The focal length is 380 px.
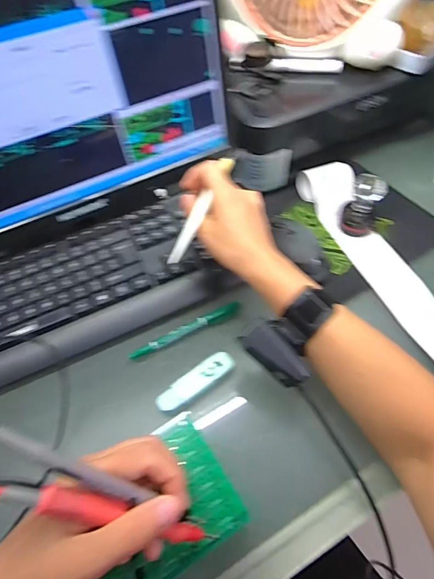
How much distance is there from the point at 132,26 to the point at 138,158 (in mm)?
133

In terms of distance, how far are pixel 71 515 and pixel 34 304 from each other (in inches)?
11.07

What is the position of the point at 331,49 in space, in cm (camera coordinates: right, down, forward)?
(15.6, -32.5, 51.0)

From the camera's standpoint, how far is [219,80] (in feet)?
1.470

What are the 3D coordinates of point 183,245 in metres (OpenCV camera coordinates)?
(-0.033, -0.043, 0.373)

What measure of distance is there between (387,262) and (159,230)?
295mm

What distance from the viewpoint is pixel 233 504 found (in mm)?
271

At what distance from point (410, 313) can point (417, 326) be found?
0.018 metres

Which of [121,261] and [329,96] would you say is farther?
[329,96]

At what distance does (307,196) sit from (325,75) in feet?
0.537

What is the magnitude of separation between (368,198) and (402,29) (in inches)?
8.86

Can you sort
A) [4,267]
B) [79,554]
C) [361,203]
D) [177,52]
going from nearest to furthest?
1. [79,554]
2. [177,52]
3. [4,267]
4. [361,203]

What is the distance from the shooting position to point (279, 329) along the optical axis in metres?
0.353

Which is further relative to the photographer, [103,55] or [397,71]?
[397,71]

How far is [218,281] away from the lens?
0.463m

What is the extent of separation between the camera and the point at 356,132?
2.033 ft

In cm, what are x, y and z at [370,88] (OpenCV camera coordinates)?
(21.9, -28.7, 53.6)

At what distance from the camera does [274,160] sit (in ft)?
1.729

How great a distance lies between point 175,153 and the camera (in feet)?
1.572

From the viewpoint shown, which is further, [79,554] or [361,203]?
[361,203]

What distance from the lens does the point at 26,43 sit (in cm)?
34.0

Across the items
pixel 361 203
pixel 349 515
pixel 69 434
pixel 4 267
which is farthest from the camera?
pixel 361 203

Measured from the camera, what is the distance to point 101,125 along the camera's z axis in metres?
0.415
